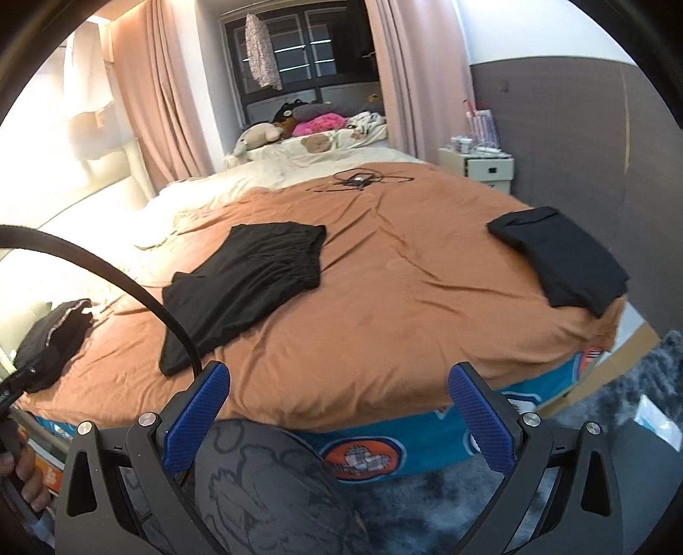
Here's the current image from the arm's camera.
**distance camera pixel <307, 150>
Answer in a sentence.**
The photo places pixel <307, 150> at a depth of 1.57 meters.

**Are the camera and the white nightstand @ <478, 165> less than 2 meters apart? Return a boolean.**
true

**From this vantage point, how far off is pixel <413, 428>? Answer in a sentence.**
The distance between the camera and pixel <413, 428> comes out to 0.36 meters.

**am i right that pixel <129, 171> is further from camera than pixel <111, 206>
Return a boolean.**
true

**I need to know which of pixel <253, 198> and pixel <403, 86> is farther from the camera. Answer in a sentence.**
Of the two, pixel <253, 198> and pixel <403, 86>, the farther is pixel <403, 86>.

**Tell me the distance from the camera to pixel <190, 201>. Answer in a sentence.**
Pixel <190, 201> appears at a camera distance of 1.13 meters.

